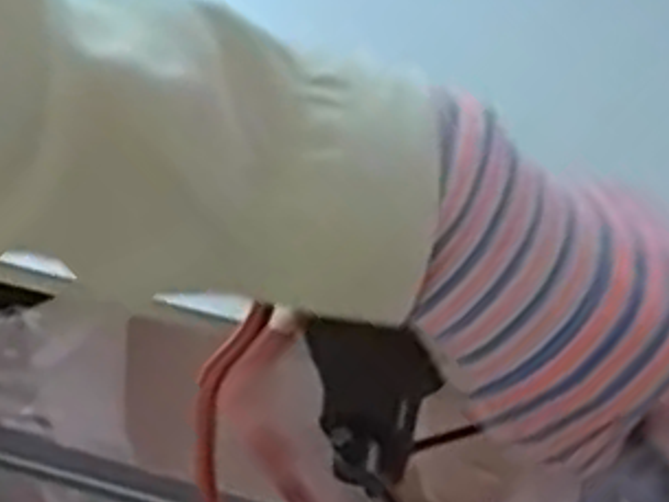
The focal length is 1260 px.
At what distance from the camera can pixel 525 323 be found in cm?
29.3

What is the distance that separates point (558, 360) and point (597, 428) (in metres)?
0.021

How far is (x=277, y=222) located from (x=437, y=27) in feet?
1.305

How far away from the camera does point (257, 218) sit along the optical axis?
0.936 feet

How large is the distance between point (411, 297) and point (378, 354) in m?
0.126

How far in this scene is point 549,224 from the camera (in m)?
0.294

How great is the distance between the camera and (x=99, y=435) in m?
1.140

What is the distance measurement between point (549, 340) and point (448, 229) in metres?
0.035

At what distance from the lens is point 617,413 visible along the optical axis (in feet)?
0.978

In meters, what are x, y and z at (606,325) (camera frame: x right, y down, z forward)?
(0.061, 0.016, 0.293)

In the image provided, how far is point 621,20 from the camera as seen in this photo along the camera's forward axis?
644 mm

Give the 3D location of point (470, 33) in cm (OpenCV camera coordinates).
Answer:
(7.2, -11.4, 65.8)

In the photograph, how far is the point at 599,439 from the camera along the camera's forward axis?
0.306 metres

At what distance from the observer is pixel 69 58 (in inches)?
10.58

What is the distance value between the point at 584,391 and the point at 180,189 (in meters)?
0.104

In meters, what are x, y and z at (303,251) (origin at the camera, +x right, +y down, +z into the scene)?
(-0.007, 0.000, 0.288)

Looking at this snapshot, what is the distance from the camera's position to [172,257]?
0.291 meters

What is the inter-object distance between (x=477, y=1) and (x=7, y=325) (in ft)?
1.770
